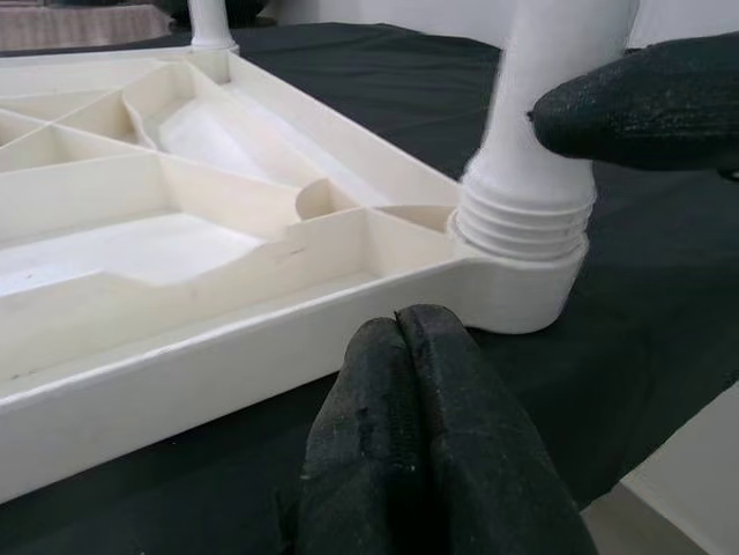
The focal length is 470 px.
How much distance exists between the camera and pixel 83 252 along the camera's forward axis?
218 mm

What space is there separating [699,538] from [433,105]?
0.76 m

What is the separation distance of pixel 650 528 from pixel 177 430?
882 mm

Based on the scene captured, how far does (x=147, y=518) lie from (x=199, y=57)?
1.403 ft

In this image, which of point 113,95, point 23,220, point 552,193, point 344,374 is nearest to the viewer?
point 344,374

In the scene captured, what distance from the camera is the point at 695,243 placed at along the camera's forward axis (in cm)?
24.4

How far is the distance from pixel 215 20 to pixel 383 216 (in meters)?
0.39

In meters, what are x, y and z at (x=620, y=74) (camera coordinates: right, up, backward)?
(0.060, 0.050, -0.113)

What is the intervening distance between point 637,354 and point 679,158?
9.7cm

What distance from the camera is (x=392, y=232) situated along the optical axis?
0.606 feet

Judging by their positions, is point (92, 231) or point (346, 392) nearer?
point (346, 392)

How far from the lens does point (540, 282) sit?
0.542 ft

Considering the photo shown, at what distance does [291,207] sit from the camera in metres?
0.21

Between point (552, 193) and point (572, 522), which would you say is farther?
point (552, 193)

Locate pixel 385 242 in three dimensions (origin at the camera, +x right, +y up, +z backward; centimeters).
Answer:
(0.4, 1.5, -18.9)

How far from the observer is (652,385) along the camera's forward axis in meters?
0.19

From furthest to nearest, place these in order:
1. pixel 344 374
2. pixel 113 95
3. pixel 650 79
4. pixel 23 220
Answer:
pixel 113 95 → pixel 23 220 → pixel 650 79 → pixel 344 374

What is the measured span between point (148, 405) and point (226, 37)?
17.41 inches

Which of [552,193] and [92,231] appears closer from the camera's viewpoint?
[552,193]

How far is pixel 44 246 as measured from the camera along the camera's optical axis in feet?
0.72

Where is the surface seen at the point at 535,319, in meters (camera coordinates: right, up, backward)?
(0.061, -0.015, -0.177)

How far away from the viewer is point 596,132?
0.387 feet

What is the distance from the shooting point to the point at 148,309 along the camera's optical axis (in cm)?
16.3
